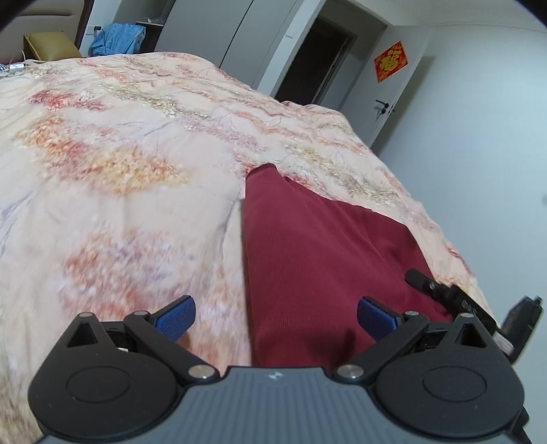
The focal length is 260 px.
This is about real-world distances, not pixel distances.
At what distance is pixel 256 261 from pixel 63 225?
0.573ft

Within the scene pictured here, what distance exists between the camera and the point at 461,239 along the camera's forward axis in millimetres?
1443

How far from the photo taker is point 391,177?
0.859 m

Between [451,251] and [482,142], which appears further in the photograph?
[482,142]

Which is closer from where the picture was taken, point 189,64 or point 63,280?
point 63,280

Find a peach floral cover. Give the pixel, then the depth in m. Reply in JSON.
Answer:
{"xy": [119, 153], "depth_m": 0.276}

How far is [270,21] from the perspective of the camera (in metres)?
2.006

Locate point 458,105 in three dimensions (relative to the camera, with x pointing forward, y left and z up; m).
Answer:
(1.552, -1.561, 1.133)

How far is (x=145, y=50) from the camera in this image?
80.15 inches

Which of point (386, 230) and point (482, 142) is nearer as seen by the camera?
point (386, 230)

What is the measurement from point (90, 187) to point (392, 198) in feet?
2.119

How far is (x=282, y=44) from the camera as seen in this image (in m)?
2.198

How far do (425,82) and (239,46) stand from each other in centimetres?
201.6

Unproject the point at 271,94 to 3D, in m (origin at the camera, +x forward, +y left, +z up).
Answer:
(2.573, 0.070, 1.621)

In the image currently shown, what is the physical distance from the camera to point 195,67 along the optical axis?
119.4 centimetres

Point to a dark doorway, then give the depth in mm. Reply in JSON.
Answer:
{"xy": [314, 61], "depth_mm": 3573}

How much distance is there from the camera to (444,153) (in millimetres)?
1690

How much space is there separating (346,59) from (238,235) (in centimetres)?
435.5

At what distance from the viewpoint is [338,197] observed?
1.553 feet

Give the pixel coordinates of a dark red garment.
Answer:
(324, 259)
